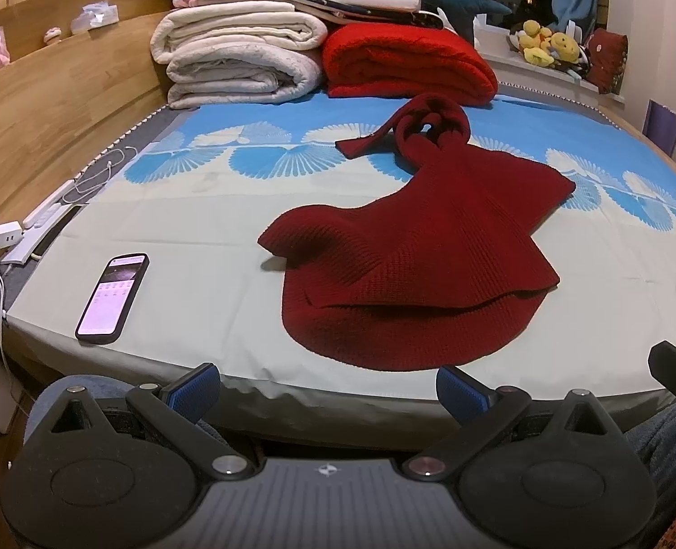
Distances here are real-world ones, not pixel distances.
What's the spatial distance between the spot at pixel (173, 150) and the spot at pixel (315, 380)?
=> approximately 76.2 centimetres
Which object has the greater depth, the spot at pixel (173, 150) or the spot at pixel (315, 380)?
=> the spot at pixel (173, 150)
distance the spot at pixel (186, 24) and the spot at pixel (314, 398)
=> approximately 131.0 centimetres
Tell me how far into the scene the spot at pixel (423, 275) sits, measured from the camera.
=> approximately 36.1 centimetres
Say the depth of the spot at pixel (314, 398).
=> approximately 33.6 centimetres
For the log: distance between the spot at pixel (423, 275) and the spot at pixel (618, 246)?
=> approximately 48.2 centimetres
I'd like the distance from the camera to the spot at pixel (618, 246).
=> approximately 48.7 centimetres
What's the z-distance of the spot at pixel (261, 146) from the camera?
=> approximately 76.2 centimetres
